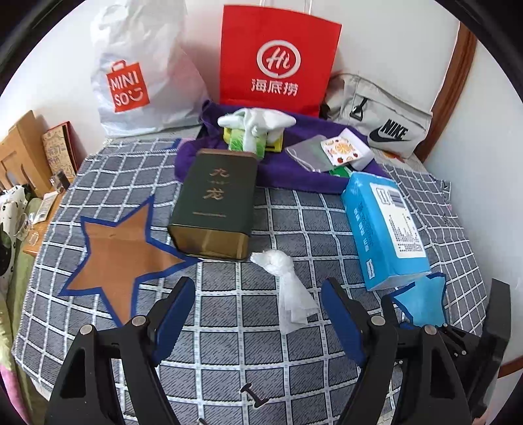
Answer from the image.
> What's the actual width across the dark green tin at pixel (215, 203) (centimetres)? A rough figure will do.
8
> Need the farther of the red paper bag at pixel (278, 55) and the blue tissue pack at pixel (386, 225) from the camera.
red paper bag
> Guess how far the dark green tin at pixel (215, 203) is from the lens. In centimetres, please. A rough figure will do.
19
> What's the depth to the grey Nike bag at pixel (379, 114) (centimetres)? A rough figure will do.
36
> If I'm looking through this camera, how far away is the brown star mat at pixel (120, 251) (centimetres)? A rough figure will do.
21
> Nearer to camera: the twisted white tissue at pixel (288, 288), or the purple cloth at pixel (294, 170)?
twisted white tissue
